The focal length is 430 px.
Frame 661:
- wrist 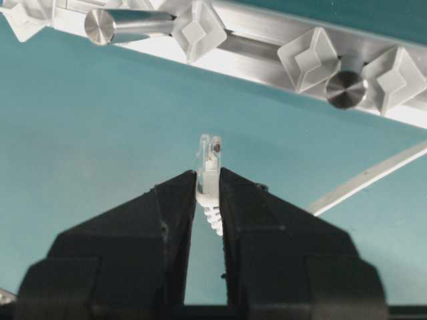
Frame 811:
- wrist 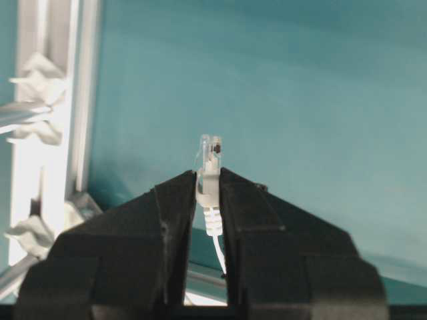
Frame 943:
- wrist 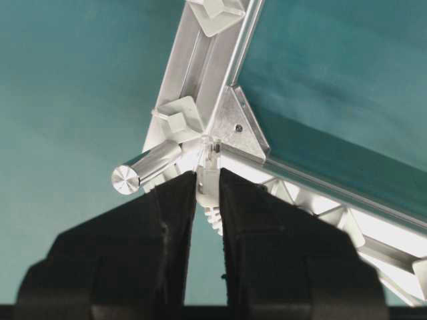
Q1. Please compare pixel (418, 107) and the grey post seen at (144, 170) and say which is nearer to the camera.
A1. grey post seen at (144, 170)

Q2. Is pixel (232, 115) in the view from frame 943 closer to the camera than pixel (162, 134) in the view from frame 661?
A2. yep

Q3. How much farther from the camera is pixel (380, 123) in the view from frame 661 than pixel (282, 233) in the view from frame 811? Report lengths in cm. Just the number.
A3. 12

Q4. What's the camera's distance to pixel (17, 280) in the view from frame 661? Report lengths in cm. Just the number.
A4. 31

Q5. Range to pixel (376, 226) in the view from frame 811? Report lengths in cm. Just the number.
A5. 23

